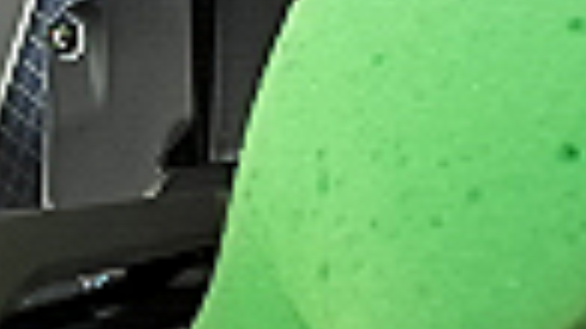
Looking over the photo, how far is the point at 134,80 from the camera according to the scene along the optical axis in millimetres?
605

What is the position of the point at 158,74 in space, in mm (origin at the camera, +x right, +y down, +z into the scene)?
(-148, -99, 587)

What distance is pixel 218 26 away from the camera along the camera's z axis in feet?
1.988

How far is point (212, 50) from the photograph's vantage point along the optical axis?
60.1cm

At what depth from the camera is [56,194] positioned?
0.636 m

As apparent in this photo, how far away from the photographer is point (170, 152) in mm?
554

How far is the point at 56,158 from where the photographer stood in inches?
25.61

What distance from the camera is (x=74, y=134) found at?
64.1cm

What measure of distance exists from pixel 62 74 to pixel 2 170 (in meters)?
0.655

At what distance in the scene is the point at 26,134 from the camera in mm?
1159

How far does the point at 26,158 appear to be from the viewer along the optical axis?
115.6 cm

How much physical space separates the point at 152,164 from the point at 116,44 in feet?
0.549

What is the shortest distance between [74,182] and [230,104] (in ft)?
0.705

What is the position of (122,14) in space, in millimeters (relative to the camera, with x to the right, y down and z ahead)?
(-201, -176, 632)

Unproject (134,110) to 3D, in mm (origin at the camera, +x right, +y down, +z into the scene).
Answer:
(-177, -60, 596)
